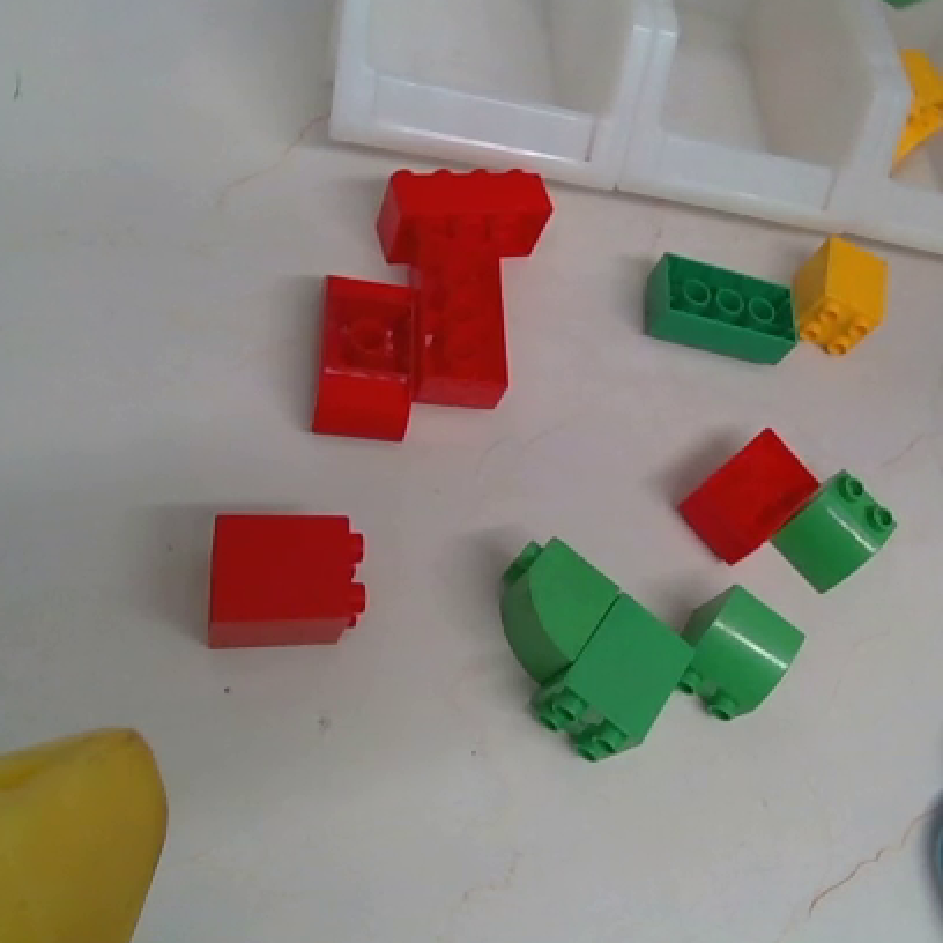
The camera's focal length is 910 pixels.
Does the red lego @ x=285, y=588 measure less than 2 centimetres from side to side? Yes or no?
no
depth check: the green block @ x=706, y=308 vs the red lego @ x=285, y=588, which is farther
Tell me briefly.
The green block, I'd say.
Using depth, how far is the red lego @ x=285, y=588 from the green block @ x=706, y=308? Answer in a sentence.
I get 21.3 centimetres.
If you measured the green block @ x=706, y=308 with a tape, what would you get along its longest side? Tell me briefly.
Probably 6.8 centimetres.
